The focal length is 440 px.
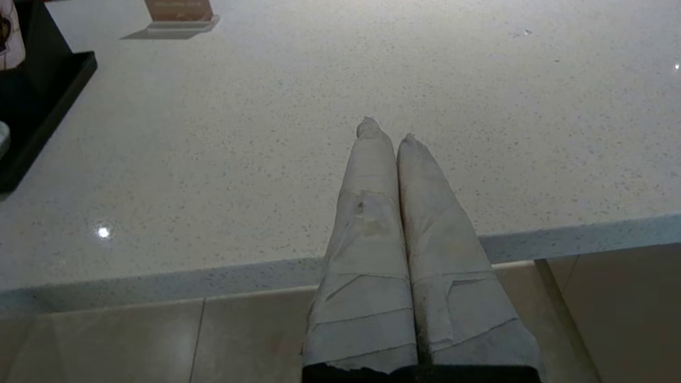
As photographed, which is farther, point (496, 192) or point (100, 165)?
point (100, 165)

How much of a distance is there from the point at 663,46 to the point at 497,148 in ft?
0.89

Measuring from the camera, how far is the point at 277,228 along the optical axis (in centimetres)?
35.5

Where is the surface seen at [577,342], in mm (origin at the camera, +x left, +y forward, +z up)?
(-618, 1114, -393)

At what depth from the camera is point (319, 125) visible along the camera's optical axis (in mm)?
443

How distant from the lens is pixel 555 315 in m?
1.17

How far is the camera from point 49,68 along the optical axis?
50.7 centimetres

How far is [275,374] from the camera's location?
46.29 inches

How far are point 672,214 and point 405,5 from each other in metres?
0.44

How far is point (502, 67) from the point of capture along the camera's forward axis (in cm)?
48.0

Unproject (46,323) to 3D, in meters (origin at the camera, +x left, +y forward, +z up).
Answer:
(0.881, 1.349, -0.395)

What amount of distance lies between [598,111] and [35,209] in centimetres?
53.3

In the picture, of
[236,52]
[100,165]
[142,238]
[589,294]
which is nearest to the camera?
[142,238]

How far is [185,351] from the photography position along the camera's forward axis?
1244 mm

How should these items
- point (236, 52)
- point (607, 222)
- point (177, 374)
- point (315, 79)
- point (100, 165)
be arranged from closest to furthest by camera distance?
point (607, 222)
point (100, 165)
point (315, 79)
point (236, 52)
point (177, 374)

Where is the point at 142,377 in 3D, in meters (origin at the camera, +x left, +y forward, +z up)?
(0.533, 1.210, -0.502)

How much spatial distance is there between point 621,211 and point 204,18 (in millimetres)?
576

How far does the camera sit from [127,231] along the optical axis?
0.37 m

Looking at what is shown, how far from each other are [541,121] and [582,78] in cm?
9.2

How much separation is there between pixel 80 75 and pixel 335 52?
314mm

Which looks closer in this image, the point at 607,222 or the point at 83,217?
the point at 607,222

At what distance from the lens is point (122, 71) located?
0.57 metres
